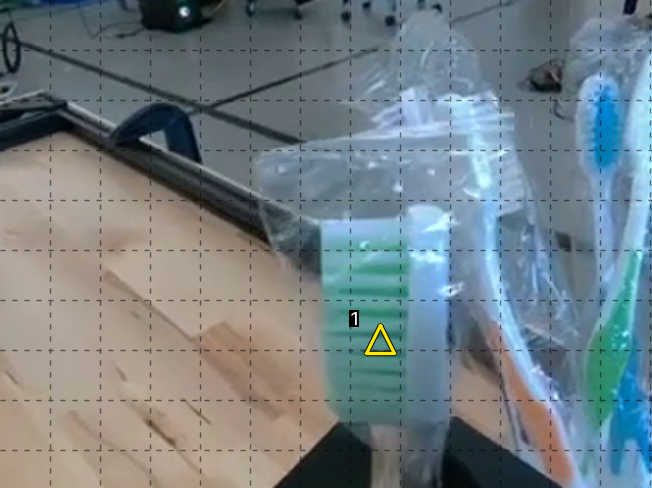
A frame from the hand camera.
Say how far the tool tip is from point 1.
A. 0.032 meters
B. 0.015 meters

A. 0.032 meters

